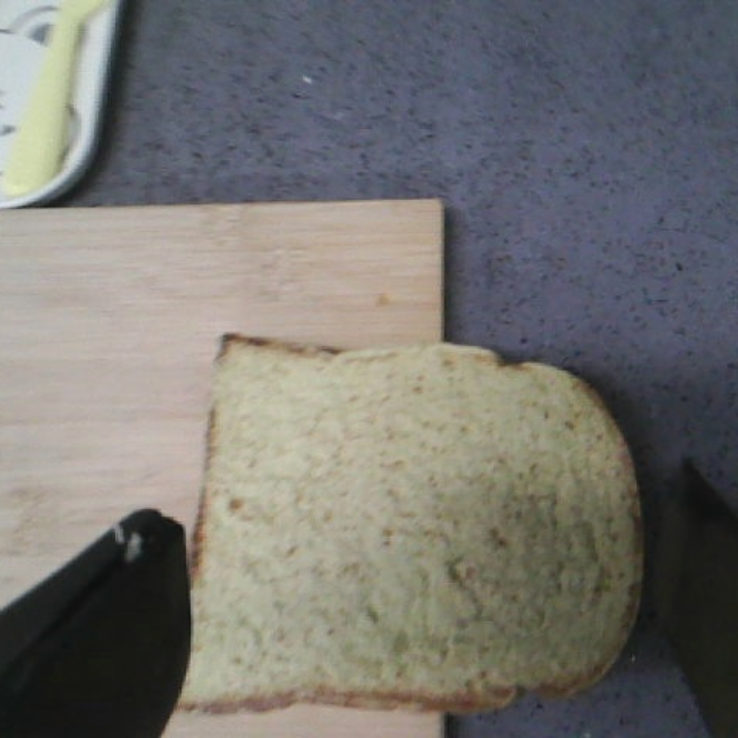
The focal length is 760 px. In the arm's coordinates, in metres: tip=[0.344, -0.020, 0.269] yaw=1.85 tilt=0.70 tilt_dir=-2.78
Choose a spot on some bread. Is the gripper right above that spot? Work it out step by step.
Bread: pixel (418, 541)
Going straight down, the gripper lands at: (452, 587)
Error right in the picture ≈ -0.010 m
Error up in the picture ≈ 0.014 m
Picture right, in the arm's axes = (cos(yaw), sin(yaw)) = (cos(1.85), sin(1.85)) = (-0.276, 0.961)
Picture up, in the arm's axes = (-sin(yaw), cos(yaw)) = (-0.961, -0.276)
Move = error right × picture right + error up × picture up = -0.010 × (-0.276, 0.961) + 0.014 × (-0.961, -0.276) = (-0.011, -0.013) m
Goal = tip + move = (0.344, -0.020) + (-0.011, -0.013) = (0.333, -0.033) m
Length of the move = √((-0.011)² + (-0.013)²) = 0.017 m
Lined up (within 0.02 m)? 0.017 < 0.02, so yes
